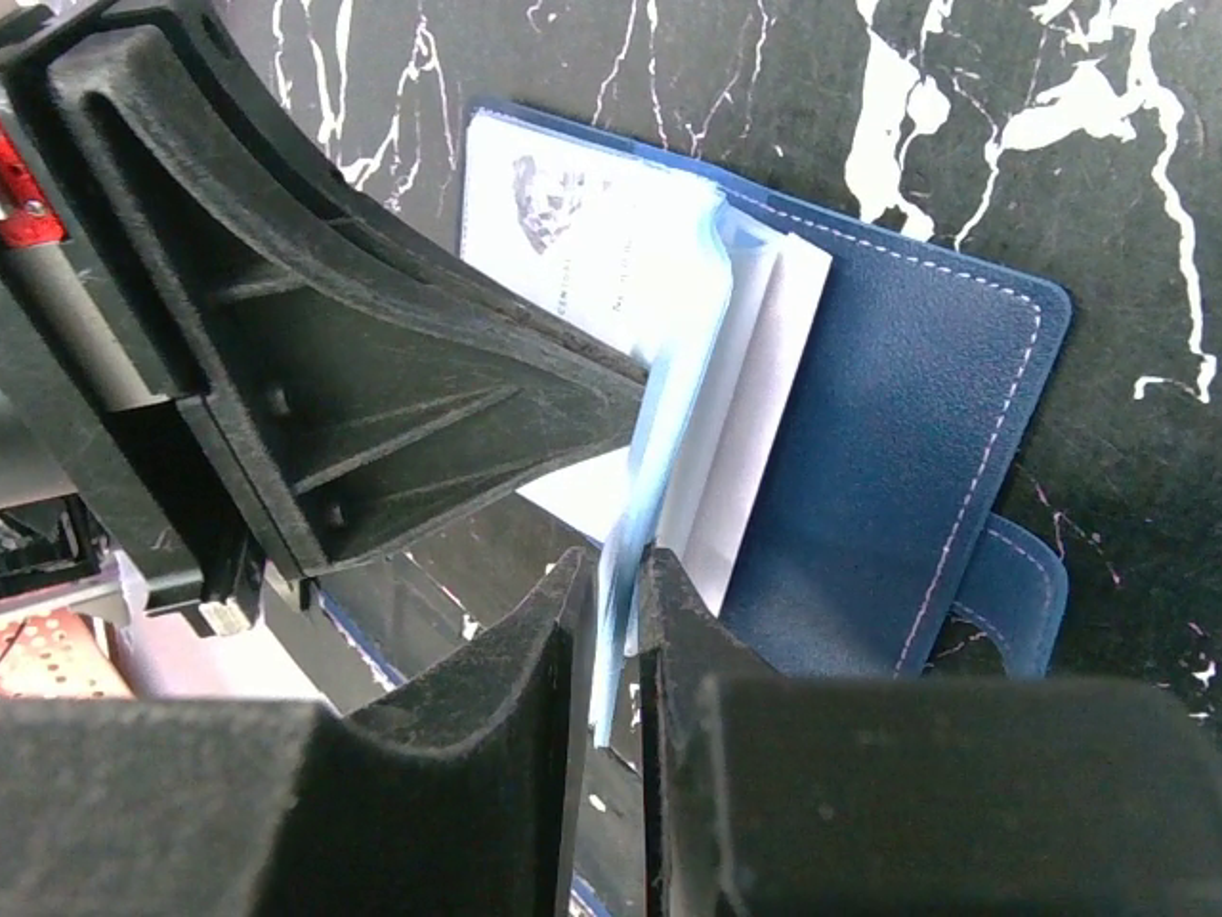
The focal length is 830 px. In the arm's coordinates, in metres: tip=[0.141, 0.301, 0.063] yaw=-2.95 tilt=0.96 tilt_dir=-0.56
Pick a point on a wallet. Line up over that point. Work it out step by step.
Wallet: pixel (883, 553)
Where the gripper would land: (771, 506)
Error right in the image ≈ 0.027 m
Error up in the image ≈ -0.004 m
Image right, in the arm's axes = (cos(yaw), sin(yaw)) = (cos(-2.95), sin(-2.95)) = (-0.982, -0.190)
Image up, in the arm's axes = (-sin(yaw), cos(yaw)) = (0.190, -0.982)
Move = error right × image right + error up × image up = 0.027 × (-0.982, -0.190) + (-0.004) × (0.190, -0.982) = (-0.027, -0.001) m
Goal = tip + move = (0.141, 0.301) + (-0.027, -0.001) = (0.114, 0.300) m
Length of the move = √((-0.027)² + (-0.001)²) = 0.027 m
Already lined up (within 0.02 m)? 0.027 ≥ 0.02, so no
